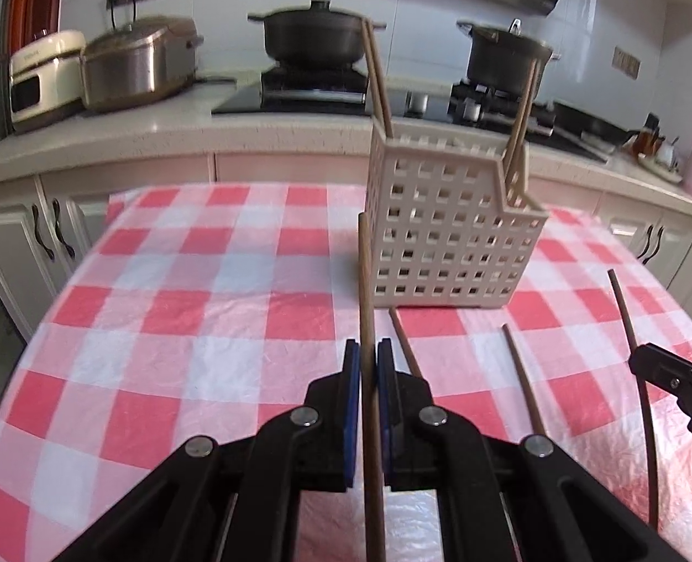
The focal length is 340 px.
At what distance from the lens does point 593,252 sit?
16.49 inches

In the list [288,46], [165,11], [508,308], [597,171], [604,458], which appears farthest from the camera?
[165,11]

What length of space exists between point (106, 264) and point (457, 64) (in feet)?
3.48

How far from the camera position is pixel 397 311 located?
11.71 inches

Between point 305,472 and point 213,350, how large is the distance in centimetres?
20.5

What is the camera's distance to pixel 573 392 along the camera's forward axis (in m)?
0.23

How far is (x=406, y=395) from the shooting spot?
8.7cm

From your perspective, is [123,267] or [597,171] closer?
[123,267]

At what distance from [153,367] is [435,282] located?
23.8 centimetres

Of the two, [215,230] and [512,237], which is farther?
[215,230]

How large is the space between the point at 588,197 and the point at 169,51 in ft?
3.08

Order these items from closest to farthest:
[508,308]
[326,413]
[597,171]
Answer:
[326,413] < [508,308] < [597,171]

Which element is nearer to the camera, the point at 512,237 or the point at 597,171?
the point at 512,237

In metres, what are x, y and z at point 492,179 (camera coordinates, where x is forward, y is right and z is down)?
(0.219, 0.104, -0.072)

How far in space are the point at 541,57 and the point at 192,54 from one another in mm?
836

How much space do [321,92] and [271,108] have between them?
5.85 inches

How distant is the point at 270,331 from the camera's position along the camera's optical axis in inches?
10.60

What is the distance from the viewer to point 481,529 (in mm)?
44

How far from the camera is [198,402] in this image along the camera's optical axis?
0.21m

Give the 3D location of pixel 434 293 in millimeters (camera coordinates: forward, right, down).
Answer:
(291, 76, 11)

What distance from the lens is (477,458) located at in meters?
0.06

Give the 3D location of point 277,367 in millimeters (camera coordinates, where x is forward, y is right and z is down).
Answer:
(242, -50, 64)

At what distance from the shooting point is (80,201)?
472mm
